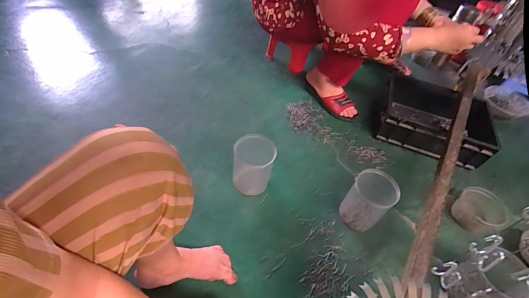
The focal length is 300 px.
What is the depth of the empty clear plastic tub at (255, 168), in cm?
78.1
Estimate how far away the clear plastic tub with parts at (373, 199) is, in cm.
74.0
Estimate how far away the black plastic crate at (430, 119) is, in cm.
100.1
